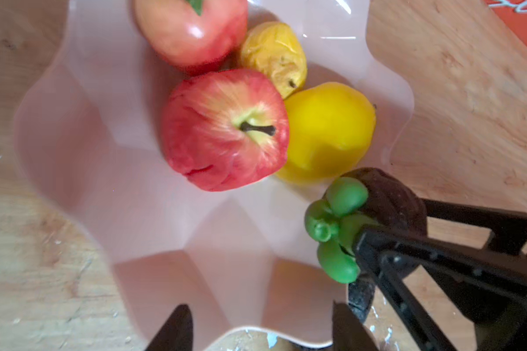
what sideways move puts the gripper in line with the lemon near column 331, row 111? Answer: Looks like 4.8 cm to the right.
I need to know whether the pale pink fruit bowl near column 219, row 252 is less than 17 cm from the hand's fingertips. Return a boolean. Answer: true
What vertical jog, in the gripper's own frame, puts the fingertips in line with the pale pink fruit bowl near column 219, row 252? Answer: Shift 4.9 cm down.
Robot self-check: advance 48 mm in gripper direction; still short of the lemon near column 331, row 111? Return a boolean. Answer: true
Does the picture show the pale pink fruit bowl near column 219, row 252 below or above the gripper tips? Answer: The pale pink fruit bowl near column 219, row 252 appears above the gripper tips in the picture.
